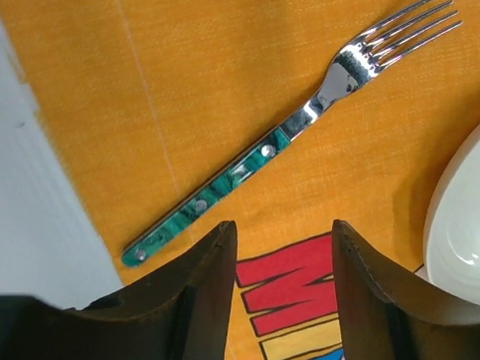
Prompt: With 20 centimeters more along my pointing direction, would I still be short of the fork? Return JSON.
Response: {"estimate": false}

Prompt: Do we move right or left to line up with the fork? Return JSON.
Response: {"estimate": "right"}

